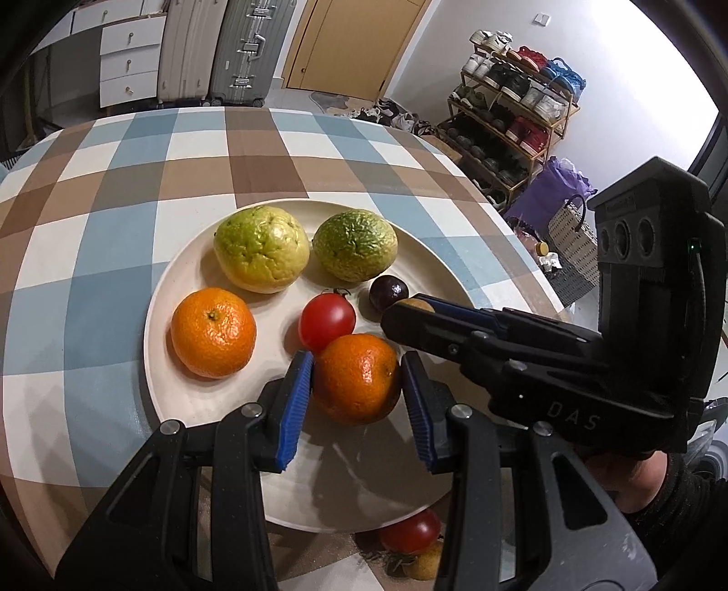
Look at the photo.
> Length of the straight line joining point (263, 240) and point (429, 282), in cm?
I get 12.9 cm.
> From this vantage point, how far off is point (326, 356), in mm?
117 mm or so.
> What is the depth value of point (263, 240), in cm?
Looks like 13.3 cm.
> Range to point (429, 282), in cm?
Estimated at 21.0 cm.
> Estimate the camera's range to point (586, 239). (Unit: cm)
Estimated at 75.8 cm.
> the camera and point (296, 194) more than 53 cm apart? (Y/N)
N
